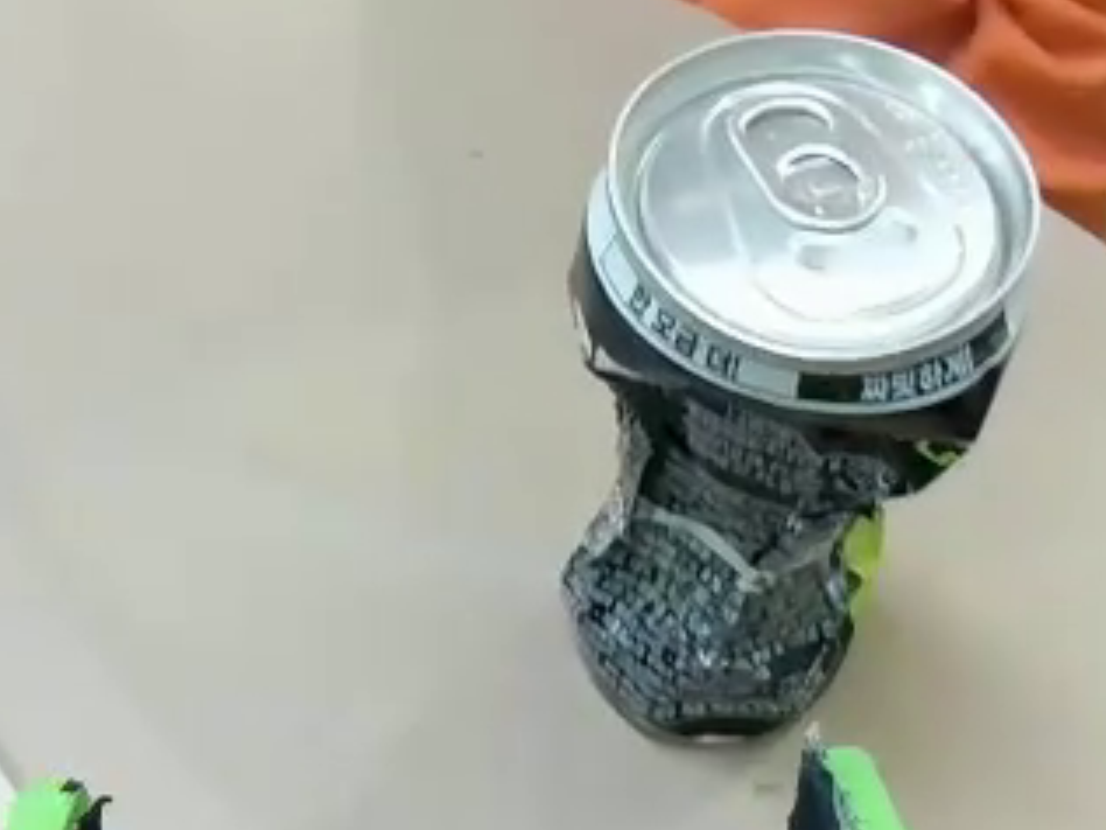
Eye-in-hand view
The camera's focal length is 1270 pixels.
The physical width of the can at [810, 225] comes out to 52 millimetres.
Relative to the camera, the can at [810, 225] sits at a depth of 150 millimetres.
